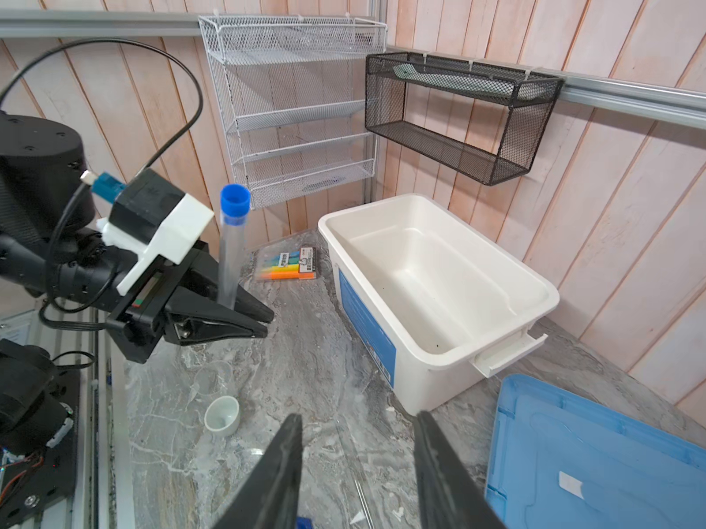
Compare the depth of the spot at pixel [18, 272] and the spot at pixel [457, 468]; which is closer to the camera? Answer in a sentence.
The spot at pixel [457, 468] is the nearer one.

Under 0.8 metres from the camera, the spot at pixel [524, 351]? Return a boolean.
true

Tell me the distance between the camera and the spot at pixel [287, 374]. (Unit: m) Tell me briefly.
Close to 0.49 metres.

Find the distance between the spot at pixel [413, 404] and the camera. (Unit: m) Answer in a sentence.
It's about 0.42 metres away.

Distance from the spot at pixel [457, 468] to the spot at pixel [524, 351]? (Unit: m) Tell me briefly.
Close to 0.31 metres.

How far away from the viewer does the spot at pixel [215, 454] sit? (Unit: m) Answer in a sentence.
I'd estimate 0.41 metres.

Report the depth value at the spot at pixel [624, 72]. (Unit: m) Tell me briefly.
0.39 metres.

